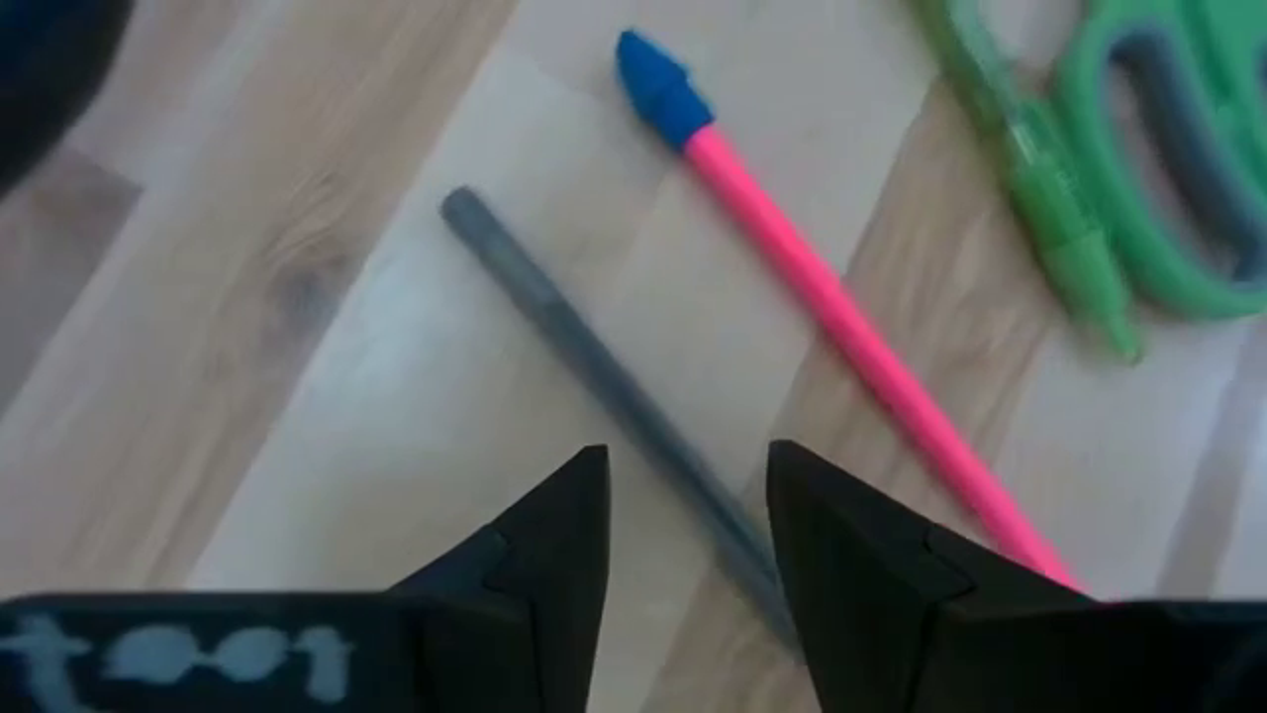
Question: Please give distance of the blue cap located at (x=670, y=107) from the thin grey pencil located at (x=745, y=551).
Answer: Around 8.9 cm

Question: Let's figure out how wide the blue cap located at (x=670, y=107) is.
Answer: Around 1.2 cm

